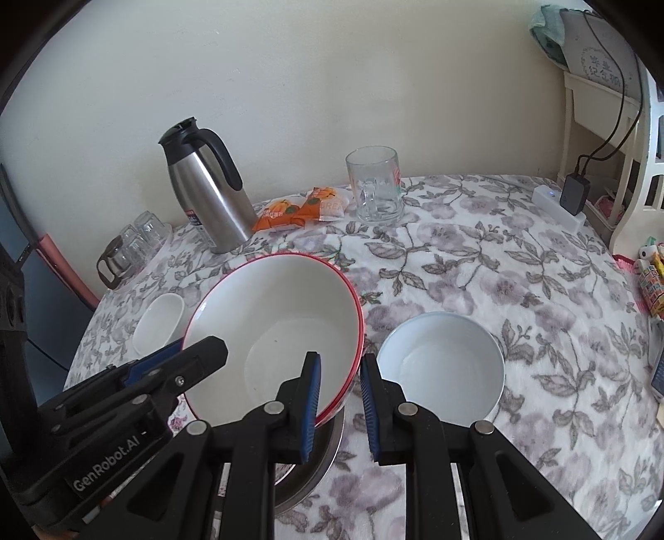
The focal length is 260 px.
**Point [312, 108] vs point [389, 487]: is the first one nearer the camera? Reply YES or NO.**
NO

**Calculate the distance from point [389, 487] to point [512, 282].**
around 27.4 cm

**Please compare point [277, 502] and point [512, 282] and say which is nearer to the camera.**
point [277, 502]

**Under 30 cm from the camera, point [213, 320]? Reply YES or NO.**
YES

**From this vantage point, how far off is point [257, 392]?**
around 16.6 cm

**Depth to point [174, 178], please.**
around 36.2 cm

